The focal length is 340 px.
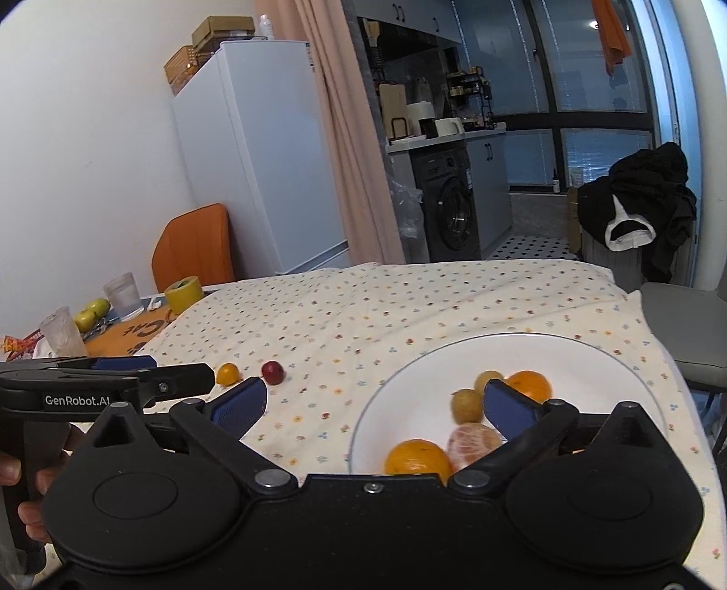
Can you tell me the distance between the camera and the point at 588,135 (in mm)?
1952

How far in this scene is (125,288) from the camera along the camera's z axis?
0.650 m

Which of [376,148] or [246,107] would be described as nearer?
[246,107]

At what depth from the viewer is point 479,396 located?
0.783 feet

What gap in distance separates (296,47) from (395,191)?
0.779 metres

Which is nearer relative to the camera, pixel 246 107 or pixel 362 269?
pixel 362 269

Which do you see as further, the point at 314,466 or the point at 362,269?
the point at 362,269

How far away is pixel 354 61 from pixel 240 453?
57.10 inches

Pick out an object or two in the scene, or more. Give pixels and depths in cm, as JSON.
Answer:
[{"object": "peeled citrus", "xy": [475, 443], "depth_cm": 19.9}, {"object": "plate", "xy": [591, 359], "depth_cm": 22.1}, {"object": "orange fruit", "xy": [227, 373], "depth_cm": 35.1}]

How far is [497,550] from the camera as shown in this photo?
0.038 metres

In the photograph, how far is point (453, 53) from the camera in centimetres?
229.0

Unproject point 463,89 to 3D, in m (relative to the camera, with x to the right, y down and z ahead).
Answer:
(0.723, -1.708, 2.304)

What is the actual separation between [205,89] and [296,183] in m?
0.523

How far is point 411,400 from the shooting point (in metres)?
0.249

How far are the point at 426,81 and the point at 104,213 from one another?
8.087ft

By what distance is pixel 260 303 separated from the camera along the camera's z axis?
55.1 cm

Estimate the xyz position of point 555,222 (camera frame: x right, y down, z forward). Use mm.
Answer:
(1425, -610, 2350)

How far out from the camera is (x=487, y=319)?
0.368m
